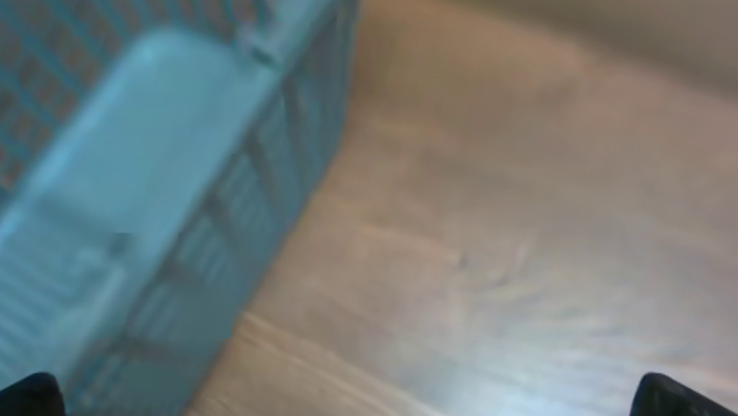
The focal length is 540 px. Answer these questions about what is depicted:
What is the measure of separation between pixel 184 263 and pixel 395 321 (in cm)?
23.3

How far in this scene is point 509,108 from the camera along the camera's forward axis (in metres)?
0.52

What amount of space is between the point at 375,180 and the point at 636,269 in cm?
23.3

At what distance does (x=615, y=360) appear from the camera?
0.43 metres

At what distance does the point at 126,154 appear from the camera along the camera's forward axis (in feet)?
1.53

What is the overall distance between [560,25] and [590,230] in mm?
219

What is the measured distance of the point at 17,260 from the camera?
0.43 m

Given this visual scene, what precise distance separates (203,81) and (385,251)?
23.3 cm

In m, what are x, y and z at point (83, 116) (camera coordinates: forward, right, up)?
(0.472, -0.259, 0.083)

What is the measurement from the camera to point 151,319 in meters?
0.24

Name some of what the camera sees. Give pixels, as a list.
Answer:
- grey mesh basket (139, 213)

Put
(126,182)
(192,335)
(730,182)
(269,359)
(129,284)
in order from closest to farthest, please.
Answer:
(129,284)
(192,335)
(269,359)
(126,182)
(730,182)

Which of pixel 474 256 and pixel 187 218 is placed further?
pixel 474 256

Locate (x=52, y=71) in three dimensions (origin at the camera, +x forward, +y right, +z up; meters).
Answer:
(0.431, -0.264, 0.113)

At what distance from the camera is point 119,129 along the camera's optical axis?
477mm

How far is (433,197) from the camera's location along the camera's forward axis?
48.4 centimetres

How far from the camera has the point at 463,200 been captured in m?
0.48

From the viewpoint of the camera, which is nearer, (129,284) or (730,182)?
(129,284)
